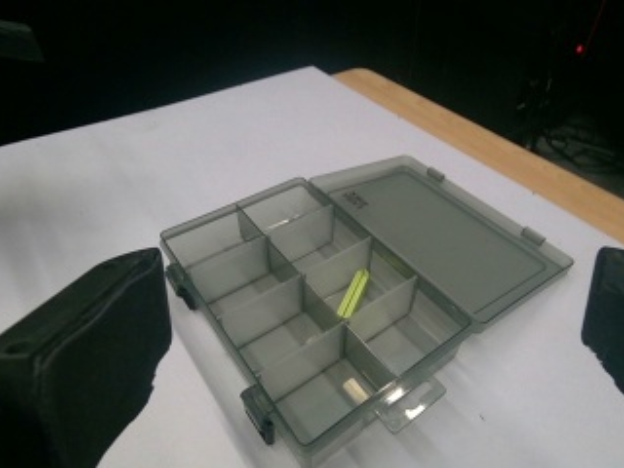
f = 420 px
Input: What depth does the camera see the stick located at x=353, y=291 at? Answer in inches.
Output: 12.4 inches
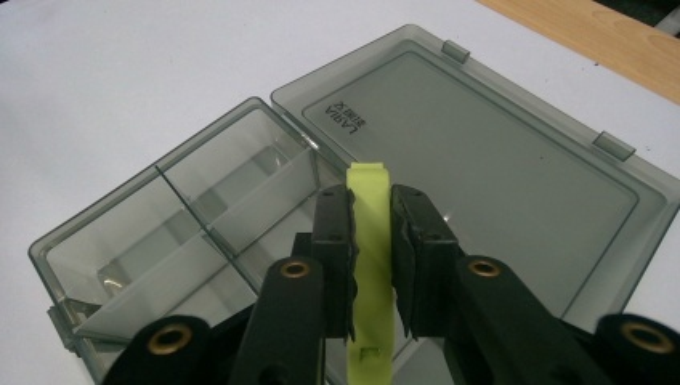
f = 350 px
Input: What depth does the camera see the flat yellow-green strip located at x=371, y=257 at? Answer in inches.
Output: 3.6 inches
